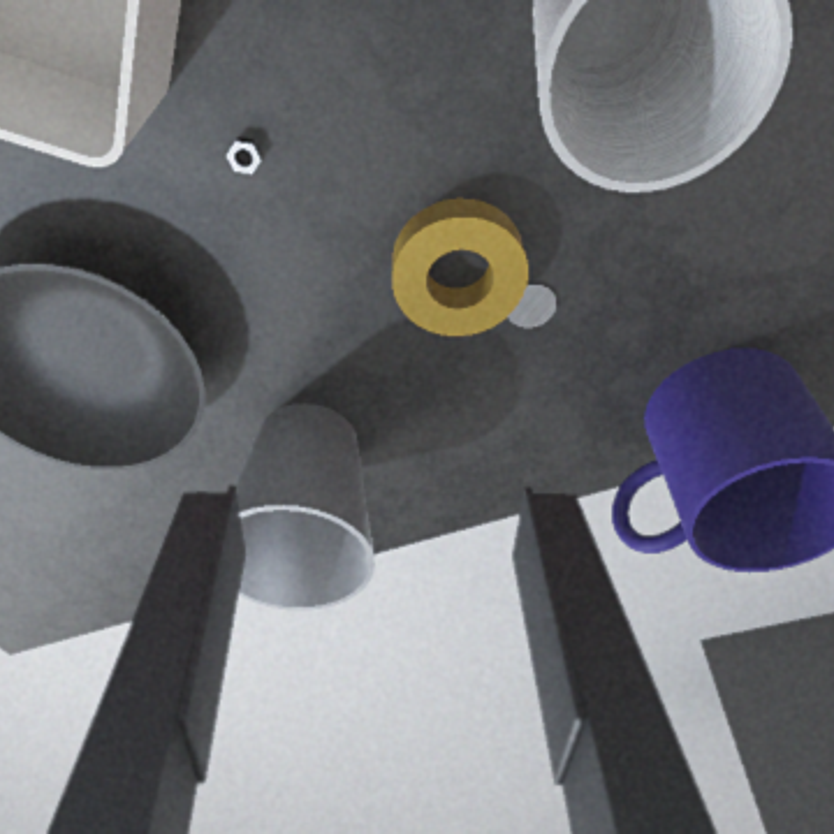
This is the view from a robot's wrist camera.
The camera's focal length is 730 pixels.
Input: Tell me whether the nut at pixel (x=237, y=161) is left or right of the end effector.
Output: left
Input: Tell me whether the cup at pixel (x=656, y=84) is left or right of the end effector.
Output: right
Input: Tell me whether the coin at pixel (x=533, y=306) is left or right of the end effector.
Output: right
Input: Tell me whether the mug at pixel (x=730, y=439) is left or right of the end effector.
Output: right
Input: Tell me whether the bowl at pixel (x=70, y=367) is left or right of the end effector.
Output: left
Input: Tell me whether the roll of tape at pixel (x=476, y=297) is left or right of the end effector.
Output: right
